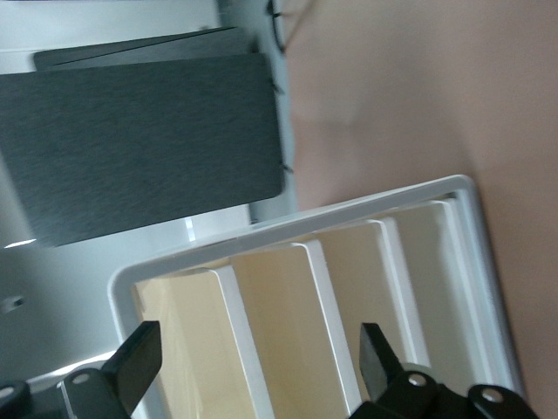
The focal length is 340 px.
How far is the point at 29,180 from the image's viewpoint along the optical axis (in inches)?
86.66

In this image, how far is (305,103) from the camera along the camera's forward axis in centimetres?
57.0

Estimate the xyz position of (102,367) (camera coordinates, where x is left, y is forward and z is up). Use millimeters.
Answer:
(62, 116, -53)

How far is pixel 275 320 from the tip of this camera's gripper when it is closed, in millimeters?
88

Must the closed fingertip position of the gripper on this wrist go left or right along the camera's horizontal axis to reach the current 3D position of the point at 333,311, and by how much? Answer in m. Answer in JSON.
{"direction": "right", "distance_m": 0.049}

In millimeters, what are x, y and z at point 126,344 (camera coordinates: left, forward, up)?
(58, 127, -49)

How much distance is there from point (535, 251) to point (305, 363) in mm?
193

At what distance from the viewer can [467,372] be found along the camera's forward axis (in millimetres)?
311

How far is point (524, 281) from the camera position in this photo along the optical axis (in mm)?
265

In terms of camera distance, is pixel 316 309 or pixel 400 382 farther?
pixel 316 309

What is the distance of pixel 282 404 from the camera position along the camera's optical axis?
24.9 cm

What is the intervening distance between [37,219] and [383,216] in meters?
2.651

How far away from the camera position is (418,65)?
0.320 meters

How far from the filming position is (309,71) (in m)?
0.531

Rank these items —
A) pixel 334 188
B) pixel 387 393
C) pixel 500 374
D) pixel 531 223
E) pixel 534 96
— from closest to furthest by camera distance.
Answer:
pixel 387 393
pixel 534 96
pixel 531 223
pixel 500 374
pixel 334 188

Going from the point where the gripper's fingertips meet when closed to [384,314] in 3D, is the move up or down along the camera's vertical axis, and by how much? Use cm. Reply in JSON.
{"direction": "down", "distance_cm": 2.3}

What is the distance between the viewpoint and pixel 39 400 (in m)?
0.102

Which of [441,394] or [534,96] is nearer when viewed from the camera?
[441,394]

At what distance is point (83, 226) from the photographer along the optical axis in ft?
7.822

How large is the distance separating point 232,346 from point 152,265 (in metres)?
0.080

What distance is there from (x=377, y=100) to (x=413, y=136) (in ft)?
0.234

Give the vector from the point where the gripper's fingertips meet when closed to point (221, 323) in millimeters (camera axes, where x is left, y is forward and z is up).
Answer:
(31, 70, -14)

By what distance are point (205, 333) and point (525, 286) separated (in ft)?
0.817

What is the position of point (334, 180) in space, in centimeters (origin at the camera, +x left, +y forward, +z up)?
(-8.3, 53.4, 5.2)

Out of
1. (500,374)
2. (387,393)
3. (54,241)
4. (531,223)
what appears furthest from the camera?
(54,241)

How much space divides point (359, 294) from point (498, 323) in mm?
125

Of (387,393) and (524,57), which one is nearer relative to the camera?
(387,393)
